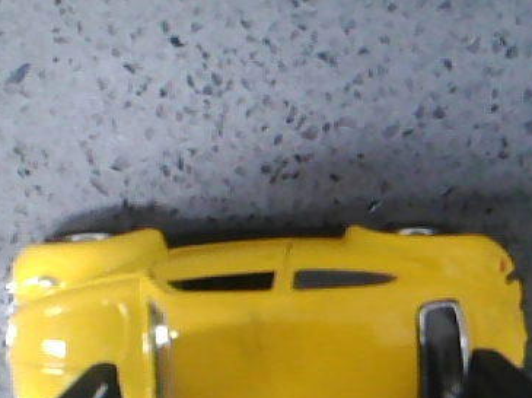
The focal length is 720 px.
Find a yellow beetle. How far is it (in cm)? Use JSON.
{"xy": [296, 359], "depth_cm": 12.1}
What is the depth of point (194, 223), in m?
0.159
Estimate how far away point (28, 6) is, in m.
0.155
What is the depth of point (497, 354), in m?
0.113
